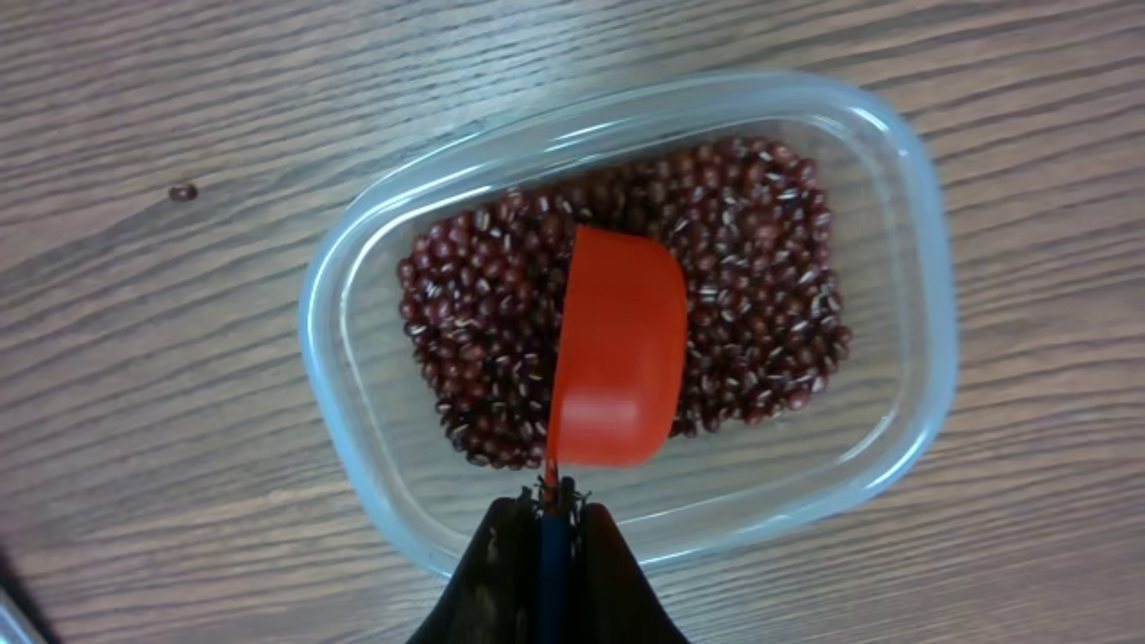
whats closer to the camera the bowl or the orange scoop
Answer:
The orange scoop
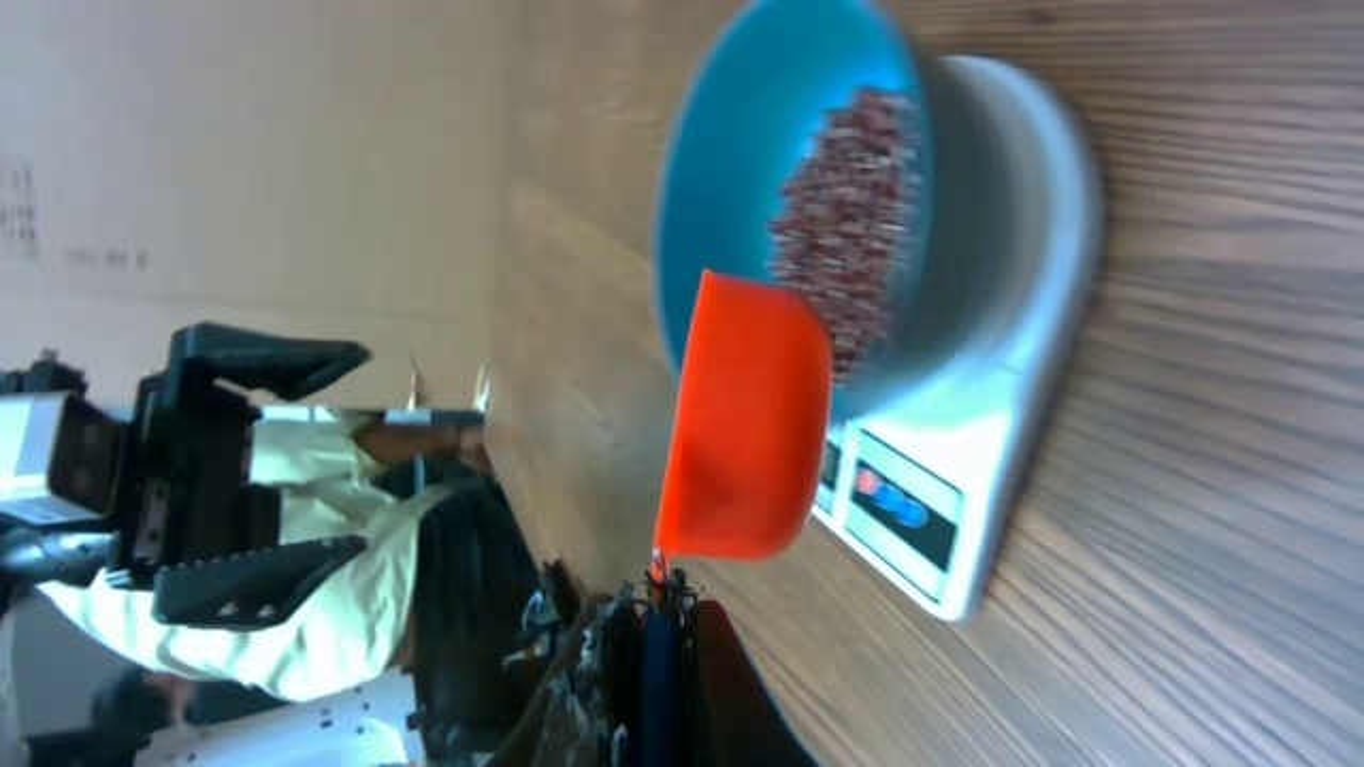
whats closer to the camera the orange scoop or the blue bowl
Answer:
The orange scoop
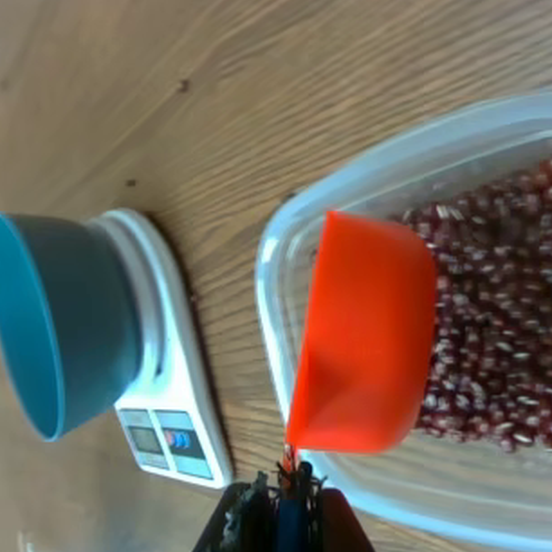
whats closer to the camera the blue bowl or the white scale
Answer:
The blue bowl
